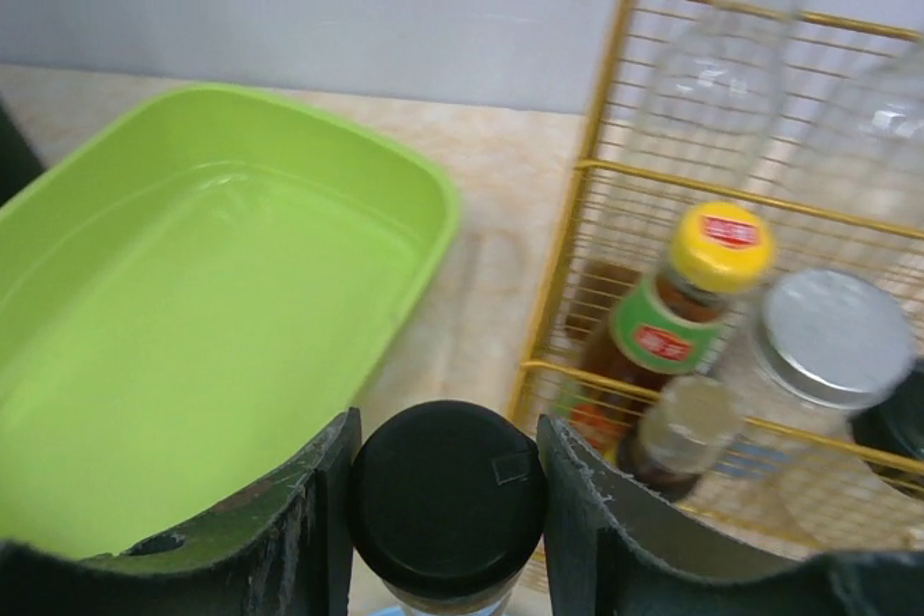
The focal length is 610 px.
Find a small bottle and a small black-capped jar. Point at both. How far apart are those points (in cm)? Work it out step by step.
Small bottle: at (689, 428), depth ~ 20.9 cm
Small black-capped jar: at (449, 481), depth ~ 12.0 cm
Offset in the image plane ~ 8.0 cm
Depth offset = 20.9 - 12.0 = 8.9 cm
Straight-line distance = sqrt(offset in the image plane**2 + depth offset**2) = sqrt(8.0**2 + 8.9**2) = 12.0 cm
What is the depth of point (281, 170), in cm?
50.2
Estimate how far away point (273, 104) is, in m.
0.46
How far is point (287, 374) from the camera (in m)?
0.43
